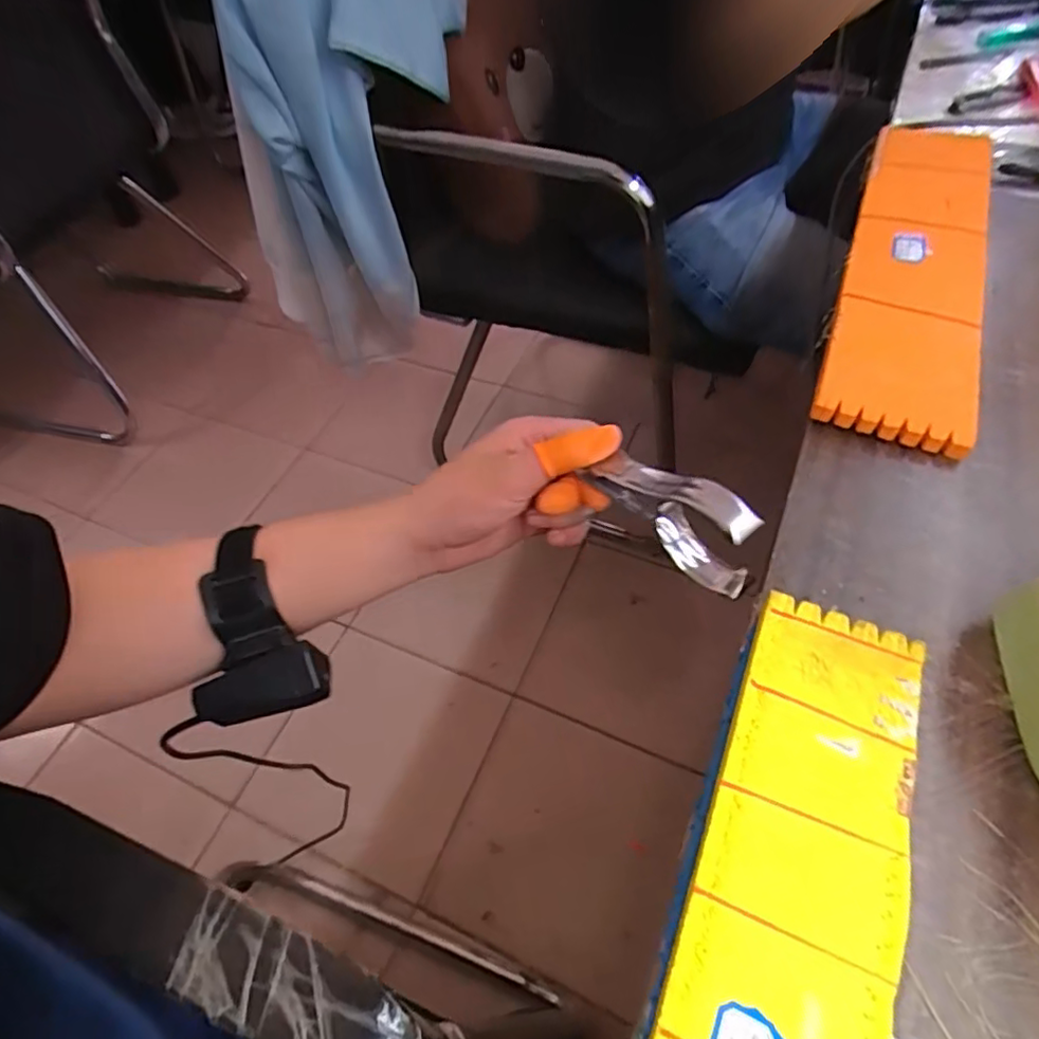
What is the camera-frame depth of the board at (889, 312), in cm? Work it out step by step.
Opposite edges: (961, 133), (889, 441)
Physical size parallel to the image plane ≈ 21.1 cm
Size in the image = √((961 − 889)² + (441 − 133)²) = 316 px
Focal length ≈ 640 px
Depth = focal length × physical size / size in the image = 640 × 21.1 / 316 = 42.7 cm
